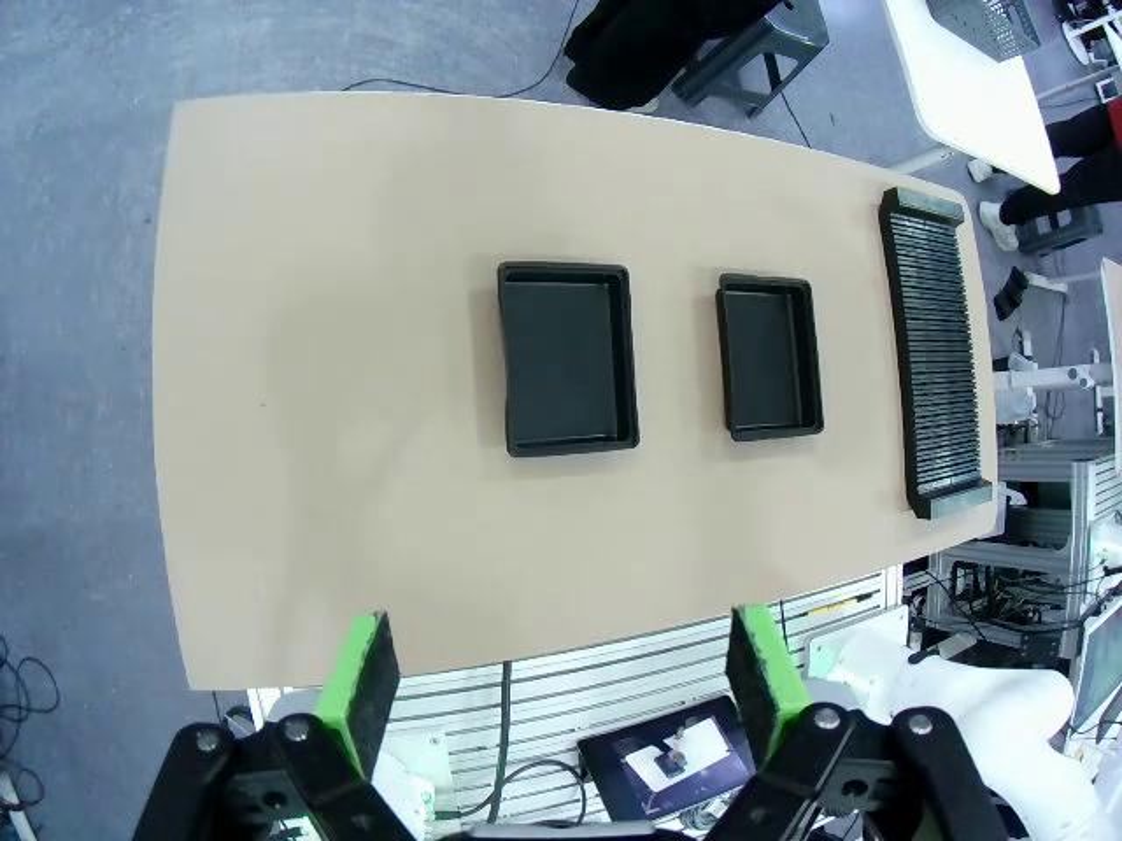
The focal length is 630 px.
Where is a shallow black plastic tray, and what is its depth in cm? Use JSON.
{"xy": [567, 310], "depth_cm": 64.6}
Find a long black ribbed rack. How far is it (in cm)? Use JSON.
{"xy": [917, 223], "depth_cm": 81.8}
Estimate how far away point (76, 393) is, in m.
1.15
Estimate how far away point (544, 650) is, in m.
0.64
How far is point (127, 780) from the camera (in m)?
1.16
